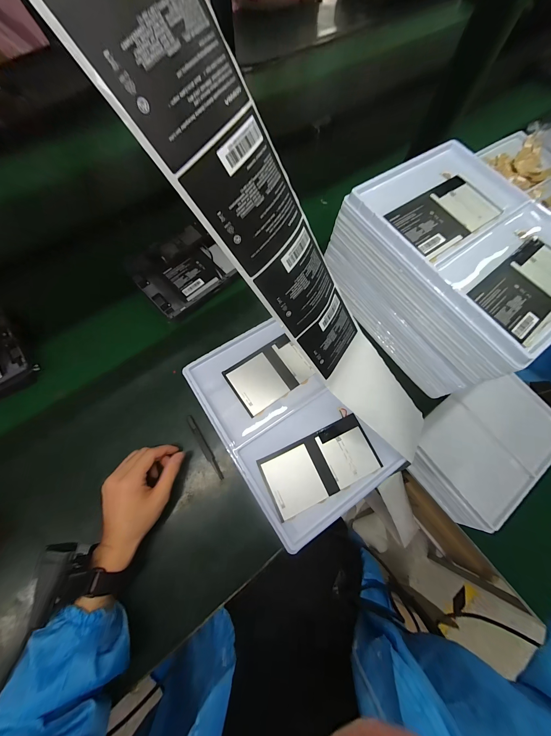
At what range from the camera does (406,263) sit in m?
0.354

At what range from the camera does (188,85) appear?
0.474 feet

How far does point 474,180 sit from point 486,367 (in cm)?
30.1

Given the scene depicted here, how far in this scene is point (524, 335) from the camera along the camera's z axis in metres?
0.313

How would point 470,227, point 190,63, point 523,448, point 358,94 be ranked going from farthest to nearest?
point 358,94 > point 523,448 > point 470,227 > point 190,63

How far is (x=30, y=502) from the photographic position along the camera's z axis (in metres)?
0.398

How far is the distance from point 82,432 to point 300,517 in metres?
0.378

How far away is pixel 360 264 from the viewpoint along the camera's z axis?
425mm

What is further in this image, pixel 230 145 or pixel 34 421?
pixel 34 421

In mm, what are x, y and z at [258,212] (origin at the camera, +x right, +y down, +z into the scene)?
(-13, -117, 194)

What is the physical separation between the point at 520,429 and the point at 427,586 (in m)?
0.745

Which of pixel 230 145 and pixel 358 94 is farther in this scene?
pixel 358 94

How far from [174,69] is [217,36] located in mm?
40

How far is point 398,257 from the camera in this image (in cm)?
35.9

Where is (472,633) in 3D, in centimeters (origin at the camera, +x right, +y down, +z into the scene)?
(60.7, 81.6, 79.2)

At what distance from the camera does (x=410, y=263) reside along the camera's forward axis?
351mm

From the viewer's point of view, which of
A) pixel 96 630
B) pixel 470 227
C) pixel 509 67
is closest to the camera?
pixel 96 630

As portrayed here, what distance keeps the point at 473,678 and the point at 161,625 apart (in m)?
0.349

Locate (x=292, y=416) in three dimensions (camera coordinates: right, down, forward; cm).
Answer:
(2.7, 7.8, 41.5)

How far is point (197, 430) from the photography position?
41.7cm

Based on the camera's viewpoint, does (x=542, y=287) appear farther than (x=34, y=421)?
No

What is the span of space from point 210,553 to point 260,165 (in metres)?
0.464

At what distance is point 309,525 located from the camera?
0.368 metres
